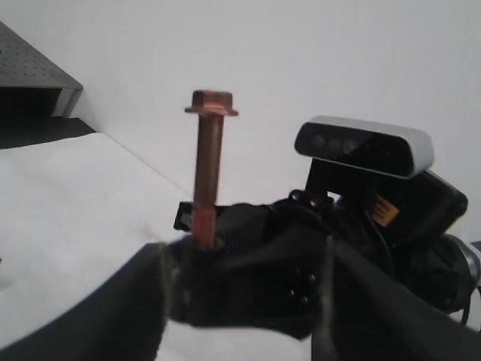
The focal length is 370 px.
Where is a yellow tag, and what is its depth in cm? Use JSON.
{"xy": [385, 212], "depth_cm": 25.1}
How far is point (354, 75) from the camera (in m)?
0.633
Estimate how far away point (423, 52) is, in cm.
59.4
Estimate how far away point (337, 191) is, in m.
0.253
